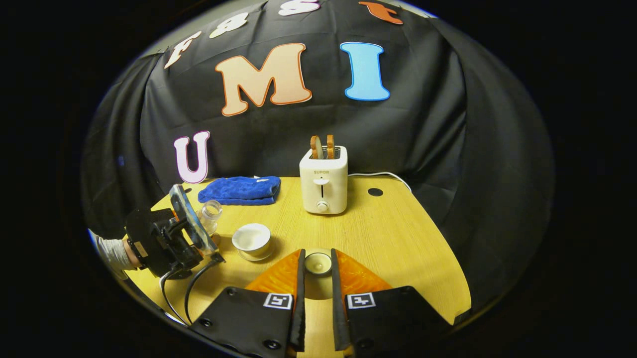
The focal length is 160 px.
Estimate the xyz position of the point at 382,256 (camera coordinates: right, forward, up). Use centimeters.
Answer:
(13.9, 29.6, -18.0)

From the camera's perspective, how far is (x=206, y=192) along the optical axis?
1.810ft

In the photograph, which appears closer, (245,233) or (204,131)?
(245,233)

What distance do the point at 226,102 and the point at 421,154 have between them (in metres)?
0.850

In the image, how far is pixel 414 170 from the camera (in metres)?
0.585

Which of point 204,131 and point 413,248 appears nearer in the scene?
point 413,248

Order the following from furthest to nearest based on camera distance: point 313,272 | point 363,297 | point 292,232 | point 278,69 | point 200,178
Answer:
point 200,178 → point 278,69 → point 292,232 → point 313,272 → point 363,297

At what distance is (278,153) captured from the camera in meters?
0.675

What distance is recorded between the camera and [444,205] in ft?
1.983

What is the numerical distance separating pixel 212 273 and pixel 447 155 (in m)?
0.924

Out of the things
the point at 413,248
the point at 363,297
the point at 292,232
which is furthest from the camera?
the point at 292,232

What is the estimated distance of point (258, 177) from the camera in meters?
0.749

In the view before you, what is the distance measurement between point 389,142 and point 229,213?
65.1cm

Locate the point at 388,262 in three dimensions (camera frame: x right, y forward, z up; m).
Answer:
(0.147, 0.278, -0.189)

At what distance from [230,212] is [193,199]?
28.4 centimetres

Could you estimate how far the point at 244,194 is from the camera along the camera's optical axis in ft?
1.729

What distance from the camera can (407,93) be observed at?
43.4 cm

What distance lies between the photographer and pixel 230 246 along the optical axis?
1.111 ft

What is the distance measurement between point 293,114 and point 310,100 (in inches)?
3.56

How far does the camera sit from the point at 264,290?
0.077m

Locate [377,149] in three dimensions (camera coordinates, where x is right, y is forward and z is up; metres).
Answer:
(0.227, 0.577, 0.150)

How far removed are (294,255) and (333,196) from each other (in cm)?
29.5

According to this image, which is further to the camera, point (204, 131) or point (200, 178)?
point (200, 178)
